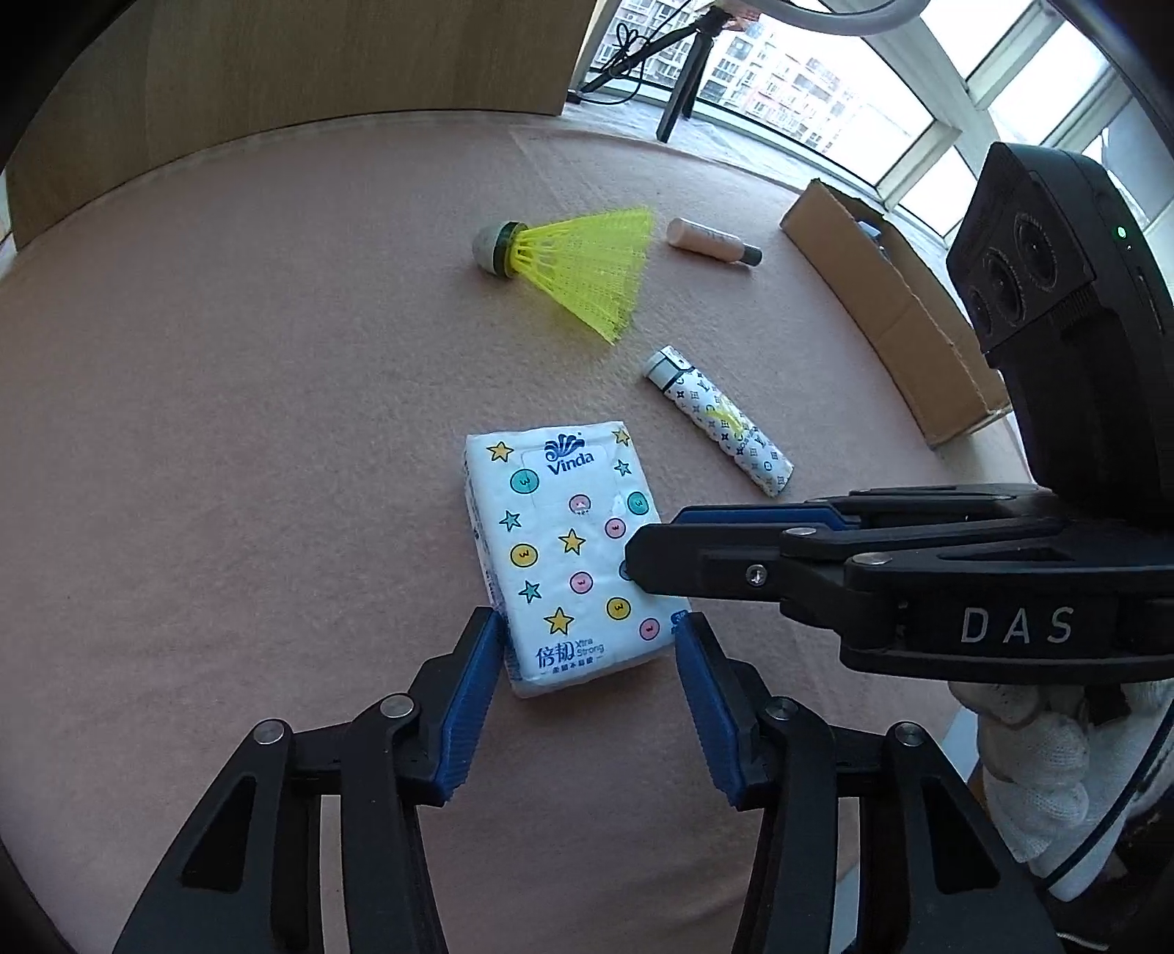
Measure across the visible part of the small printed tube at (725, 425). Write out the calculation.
Actual size: about 8.6 cm
Endpoints: (652, 354), (786, 483)
Size in pixels = sqrt((786 - 652)^2 + (483 - 354)^2) = 186 px
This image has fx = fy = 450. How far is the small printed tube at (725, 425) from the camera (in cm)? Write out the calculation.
Distance = focal length * actual size / size in pixels = 450 * 8.6 / 186 = 20.8 cm
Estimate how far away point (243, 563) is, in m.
0.117
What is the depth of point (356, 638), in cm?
12.3
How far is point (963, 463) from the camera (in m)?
0.310
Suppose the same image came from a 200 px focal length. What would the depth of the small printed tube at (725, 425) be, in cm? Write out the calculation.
Distance = focal length * actual size / size in pixels = 200 * 8.6 / 186 = 9.2 cm
